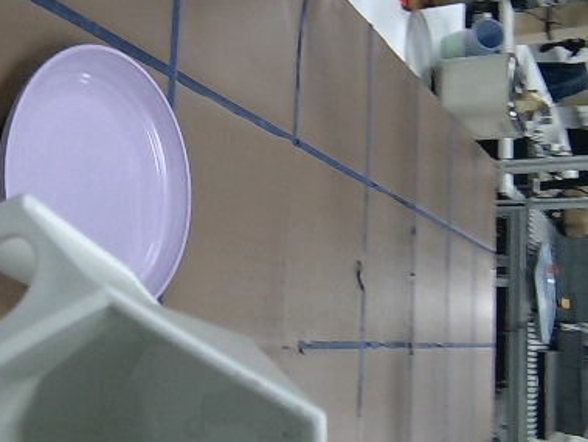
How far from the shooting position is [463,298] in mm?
1570

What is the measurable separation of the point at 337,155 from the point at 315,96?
9.5cm

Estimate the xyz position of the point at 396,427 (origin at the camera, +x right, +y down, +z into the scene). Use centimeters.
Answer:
(16.5, 33.4, 116.1)

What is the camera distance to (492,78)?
5.074 ft

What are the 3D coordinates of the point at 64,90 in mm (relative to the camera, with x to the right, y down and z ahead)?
(-160, -91, 496)

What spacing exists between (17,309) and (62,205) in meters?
0.367

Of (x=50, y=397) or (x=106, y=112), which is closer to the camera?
(x=50, y=397)

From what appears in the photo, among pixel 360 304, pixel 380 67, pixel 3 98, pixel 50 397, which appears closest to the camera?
pixel 50 397

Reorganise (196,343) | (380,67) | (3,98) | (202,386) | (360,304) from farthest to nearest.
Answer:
(380,67) > (360,304) > (3,98) > (202,386) > (196,343)

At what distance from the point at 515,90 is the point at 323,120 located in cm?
79.9

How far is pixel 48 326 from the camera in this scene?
0.461 ft

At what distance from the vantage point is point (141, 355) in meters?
0.212

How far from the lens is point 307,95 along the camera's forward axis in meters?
0.874

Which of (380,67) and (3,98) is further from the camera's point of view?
(380,67)

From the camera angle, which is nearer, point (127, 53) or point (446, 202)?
point (127, 53)

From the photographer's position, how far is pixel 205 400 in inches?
8.31

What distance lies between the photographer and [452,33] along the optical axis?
170.2 cm

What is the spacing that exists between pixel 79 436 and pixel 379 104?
95.1cm

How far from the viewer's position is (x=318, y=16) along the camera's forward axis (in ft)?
2.968

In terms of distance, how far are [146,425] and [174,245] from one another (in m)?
0.377

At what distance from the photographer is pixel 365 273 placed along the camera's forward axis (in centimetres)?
104.3

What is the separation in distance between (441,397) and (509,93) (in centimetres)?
64.5

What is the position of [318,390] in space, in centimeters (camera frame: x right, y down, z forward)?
(3.1, 21.1, 89.3)
